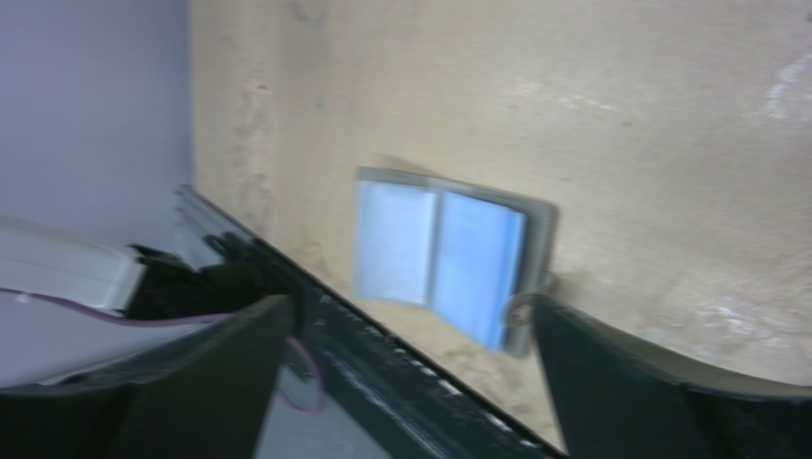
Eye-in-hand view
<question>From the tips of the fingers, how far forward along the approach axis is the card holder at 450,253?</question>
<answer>approximately 0.111m</answer>
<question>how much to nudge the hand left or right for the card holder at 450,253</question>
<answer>right: 0.028m</answer>
